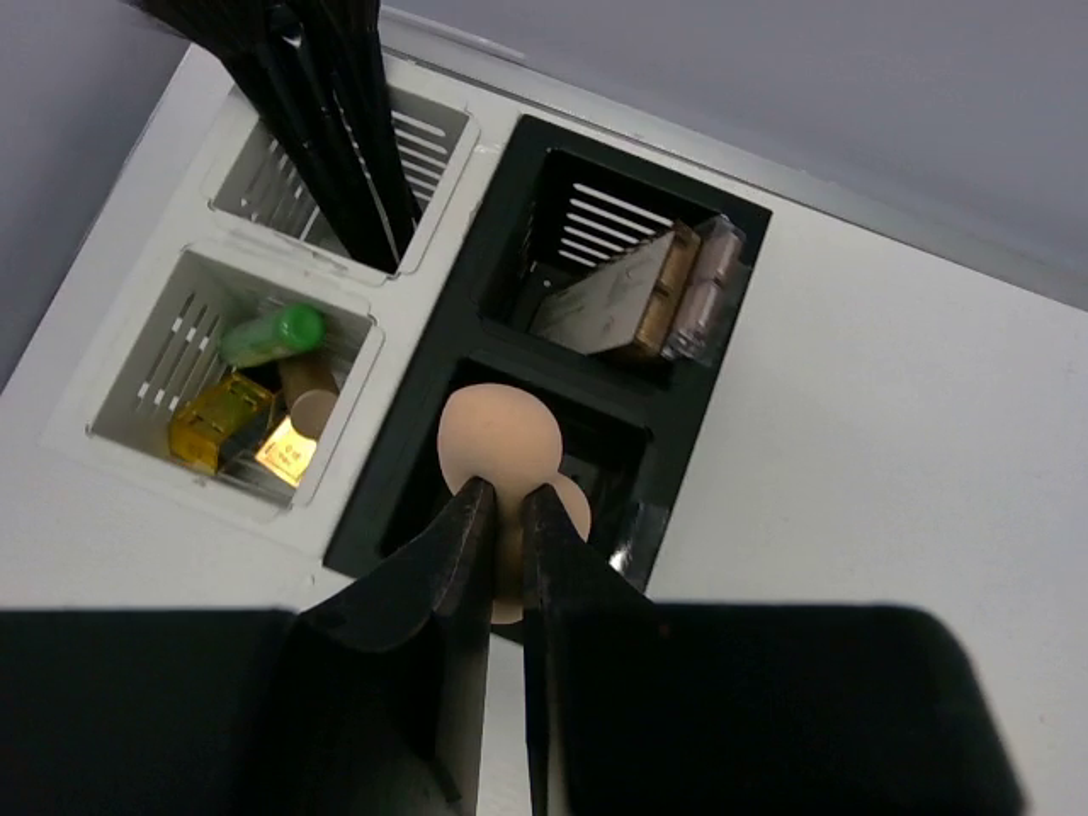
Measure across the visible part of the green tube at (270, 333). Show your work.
Actual size ≈ 1.7 cm
Endpoints: (265, 315), (279, 359)
Size in the image = √((279 - 265)² + (359 - 315)²) = 46 px
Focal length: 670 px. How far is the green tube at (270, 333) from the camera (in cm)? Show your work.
Distance from the camera = focal length × actual size / size in the image = 670 × 1.7 / 46 = 24.8 cm
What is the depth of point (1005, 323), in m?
0.399
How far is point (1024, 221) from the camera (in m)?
0.400
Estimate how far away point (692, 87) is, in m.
0.396
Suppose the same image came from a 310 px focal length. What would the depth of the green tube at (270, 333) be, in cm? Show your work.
Distance from the camera = focal length × actual size / size in the image = 310 × 1.7 / 46 = 11.5 cm
